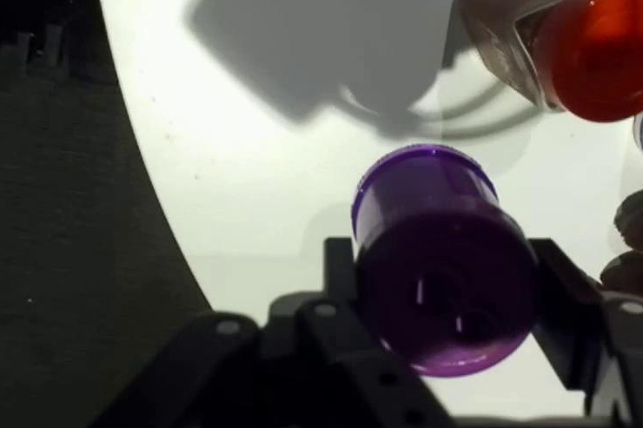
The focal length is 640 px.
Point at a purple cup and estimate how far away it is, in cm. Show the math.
Pixel: (447, 263)
Edges: (356, 266), (534, 253)
Size in the image = √((534 - 356)² + (266 - 253)²) = 178 px
Real size ≈ 4.0 cm
Distance = focal length × real size / size in the image = 640 × 4.0 / 178 = 14.4 cm
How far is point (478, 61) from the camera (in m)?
0.312
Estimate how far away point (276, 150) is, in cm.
32.2
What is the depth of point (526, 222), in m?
0.349
